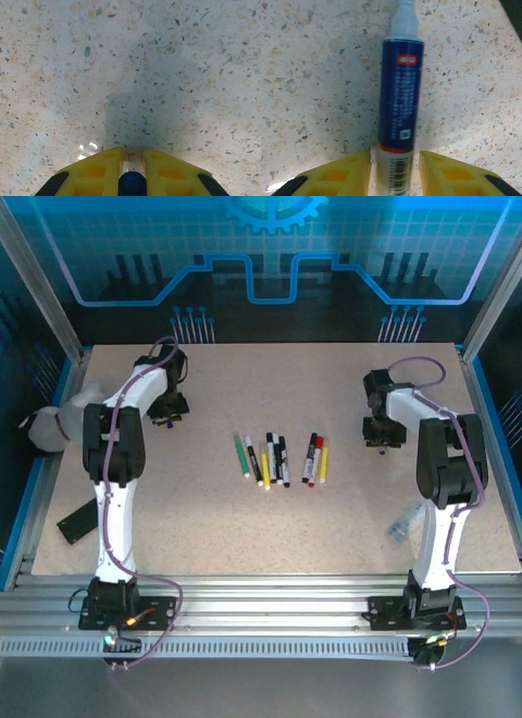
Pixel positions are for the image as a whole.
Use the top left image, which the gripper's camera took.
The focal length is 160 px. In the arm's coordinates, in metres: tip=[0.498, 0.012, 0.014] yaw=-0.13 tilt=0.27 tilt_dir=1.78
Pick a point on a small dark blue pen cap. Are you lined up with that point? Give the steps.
Small dark blue pen cap: pixel (133, 183)
Spot straight below the gripper: (132, 155)
Offset right in the image ≈ 0.002 m
Offset up in the image ≈ -0.008 m
Image right, in the arm's axes = (cos(yaw), sin(yaw)) = (cos(-0.13), sin(-0.13)) = (0.992, -0.130)
Image up, in the arm's axes = (-sin(yaw), cos(yaw)) = (0.130, 0.992)
Move = offset right * image right + offset up * image up = 0.002 * (0.992, -0.130) + (-0.008) * (0.130, 0.992) = (0.001, -0.008) m
Goal = tip + move = (0.498, 0.012) + (0.001, -0.008) = (0.499, 0.004) m
Length of the move = sqrt(0.001^2 + (-0.008)^2) = 0.008 m
Lined up (within 0.02 m)? 0.008 < 0.02, so yes
